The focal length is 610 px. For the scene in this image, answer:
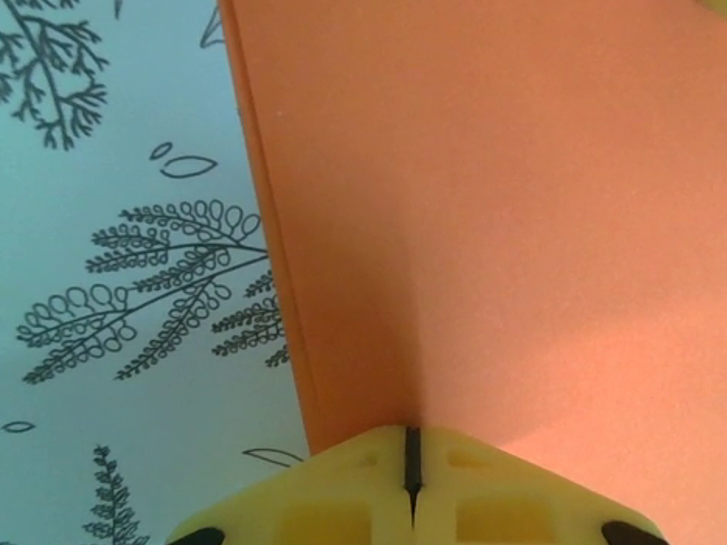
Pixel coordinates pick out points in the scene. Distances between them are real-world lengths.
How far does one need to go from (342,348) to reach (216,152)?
32 millimetres

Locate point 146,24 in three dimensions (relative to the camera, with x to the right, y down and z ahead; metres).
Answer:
(-0.024, -0.028, 0.067)

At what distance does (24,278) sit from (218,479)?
0.04 meters

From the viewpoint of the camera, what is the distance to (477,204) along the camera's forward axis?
0.272 ft

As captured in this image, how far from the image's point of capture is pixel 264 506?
0.232 ft

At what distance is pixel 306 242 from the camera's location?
80mm

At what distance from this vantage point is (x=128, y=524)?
89mm

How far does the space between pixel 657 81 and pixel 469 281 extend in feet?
0.13

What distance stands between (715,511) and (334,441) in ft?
0.28

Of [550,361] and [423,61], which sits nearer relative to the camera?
[423,61]

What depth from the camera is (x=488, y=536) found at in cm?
7.4

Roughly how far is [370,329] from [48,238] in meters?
0.04

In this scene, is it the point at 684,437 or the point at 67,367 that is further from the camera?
the point at 684,437

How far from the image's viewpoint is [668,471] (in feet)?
0.37

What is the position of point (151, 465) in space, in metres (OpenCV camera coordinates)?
(-0.029, 0.026, 0.086)

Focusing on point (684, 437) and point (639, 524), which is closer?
point (639, 524)

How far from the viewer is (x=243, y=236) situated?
7.8cm

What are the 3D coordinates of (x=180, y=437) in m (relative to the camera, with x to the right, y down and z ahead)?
(-0.025, 0.022, 0.086)

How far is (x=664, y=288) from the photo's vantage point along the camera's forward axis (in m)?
0.10

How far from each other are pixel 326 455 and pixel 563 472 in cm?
4.7

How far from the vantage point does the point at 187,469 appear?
0.289ft
